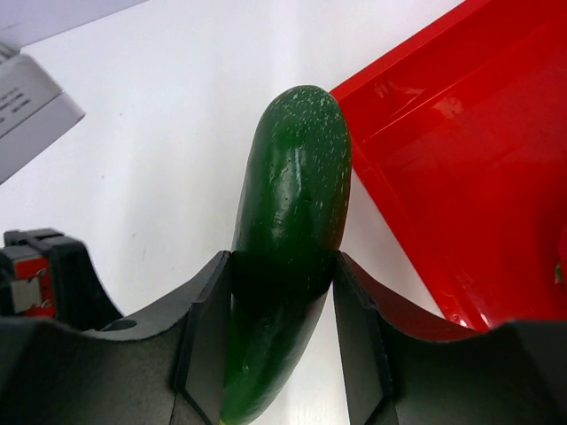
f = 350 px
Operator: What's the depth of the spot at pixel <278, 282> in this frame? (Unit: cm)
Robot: It's roughly 12.5 centimeters from the lens.
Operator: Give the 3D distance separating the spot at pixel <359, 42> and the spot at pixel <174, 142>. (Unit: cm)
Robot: Straight line: 24.6 centimeters.
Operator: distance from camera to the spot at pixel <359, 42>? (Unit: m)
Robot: It's about 0.368 meters away.
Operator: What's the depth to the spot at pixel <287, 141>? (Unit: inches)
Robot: Maybe 4.6 inches.
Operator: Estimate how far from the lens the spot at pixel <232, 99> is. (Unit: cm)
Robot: Close to 41.3 centimeters.
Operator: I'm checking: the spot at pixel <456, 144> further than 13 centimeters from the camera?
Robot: yep
